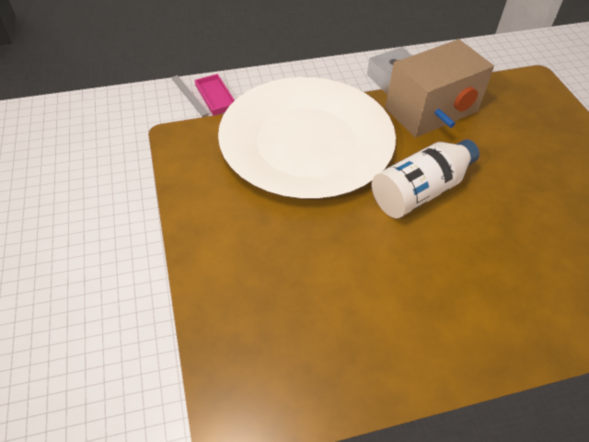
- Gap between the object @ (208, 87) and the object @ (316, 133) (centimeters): 1.0 cm
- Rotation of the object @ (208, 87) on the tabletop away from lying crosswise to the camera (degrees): 64 deg
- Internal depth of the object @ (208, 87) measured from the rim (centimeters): 0.8 cm
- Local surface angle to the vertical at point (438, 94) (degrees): 0 deg
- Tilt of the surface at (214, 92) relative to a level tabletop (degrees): 0 deg
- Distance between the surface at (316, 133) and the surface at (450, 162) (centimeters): 18.4 cm
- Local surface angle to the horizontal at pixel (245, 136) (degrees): 20 deg
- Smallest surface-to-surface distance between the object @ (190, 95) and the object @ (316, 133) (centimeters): 3.4 cm
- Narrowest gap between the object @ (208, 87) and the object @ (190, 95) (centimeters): 0.5 cm
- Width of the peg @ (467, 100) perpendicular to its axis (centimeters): 3.4 cm
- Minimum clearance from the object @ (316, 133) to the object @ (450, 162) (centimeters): 0.7 cm
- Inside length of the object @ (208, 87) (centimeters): 6.9 cm
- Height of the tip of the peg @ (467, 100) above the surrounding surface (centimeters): 0.7 cm
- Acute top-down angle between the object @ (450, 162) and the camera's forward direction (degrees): 54 deg
